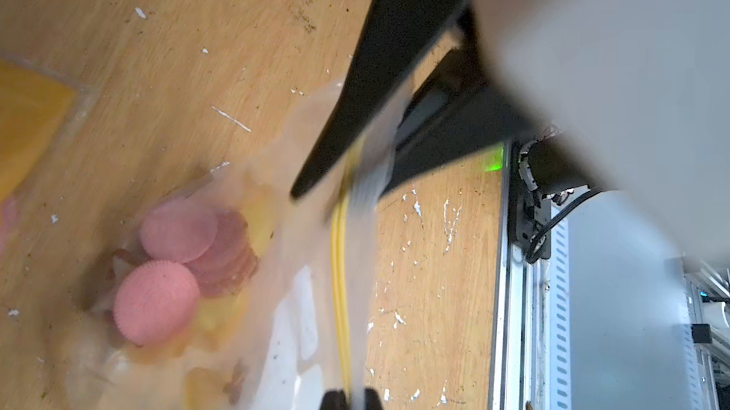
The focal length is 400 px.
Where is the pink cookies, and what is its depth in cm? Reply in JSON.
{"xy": [157, 300], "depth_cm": 21.8}
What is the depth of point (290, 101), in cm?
32.9
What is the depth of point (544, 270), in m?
0.486
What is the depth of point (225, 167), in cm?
28.2
